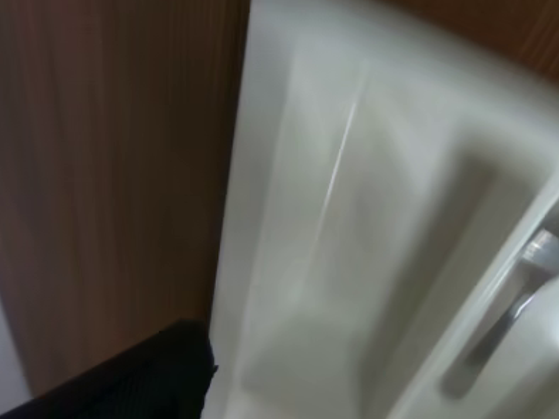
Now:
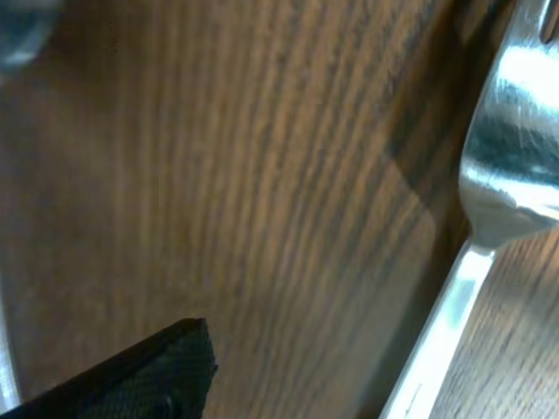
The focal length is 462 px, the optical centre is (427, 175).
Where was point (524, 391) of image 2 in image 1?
out of view
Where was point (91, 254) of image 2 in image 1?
out of view
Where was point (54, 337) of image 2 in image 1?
out of view
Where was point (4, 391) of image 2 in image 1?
out of view
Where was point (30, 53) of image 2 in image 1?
out of view
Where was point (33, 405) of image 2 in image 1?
on the gripper
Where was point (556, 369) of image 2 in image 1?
out of view
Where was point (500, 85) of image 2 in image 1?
moved
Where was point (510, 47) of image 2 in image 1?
moved
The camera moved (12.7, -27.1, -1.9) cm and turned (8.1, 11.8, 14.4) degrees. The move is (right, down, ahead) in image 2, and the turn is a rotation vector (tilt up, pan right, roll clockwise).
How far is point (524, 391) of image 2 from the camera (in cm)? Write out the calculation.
Match in image 1: out of view, so can't triangulate
Depth by eye ≈ 12.0 cm
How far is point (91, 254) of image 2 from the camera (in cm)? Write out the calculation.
Match in image 1: out of view, so can't triangulate
Depth by eye ≈ 10.3 cm
